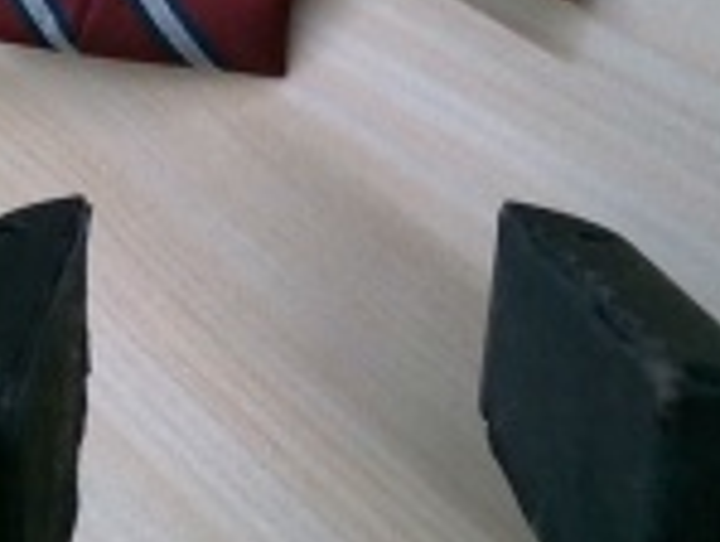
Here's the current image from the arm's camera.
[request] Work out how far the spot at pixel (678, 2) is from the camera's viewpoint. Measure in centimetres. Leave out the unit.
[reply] 16.0
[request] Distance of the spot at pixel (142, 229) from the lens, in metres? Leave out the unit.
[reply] 0.166
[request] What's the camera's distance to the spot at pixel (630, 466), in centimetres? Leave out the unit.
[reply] 7.8
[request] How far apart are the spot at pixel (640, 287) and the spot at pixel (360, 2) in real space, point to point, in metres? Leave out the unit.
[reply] 0.096
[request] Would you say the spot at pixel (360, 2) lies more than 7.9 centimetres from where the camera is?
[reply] yep
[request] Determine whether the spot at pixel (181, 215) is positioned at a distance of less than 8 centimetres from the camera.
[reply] nope
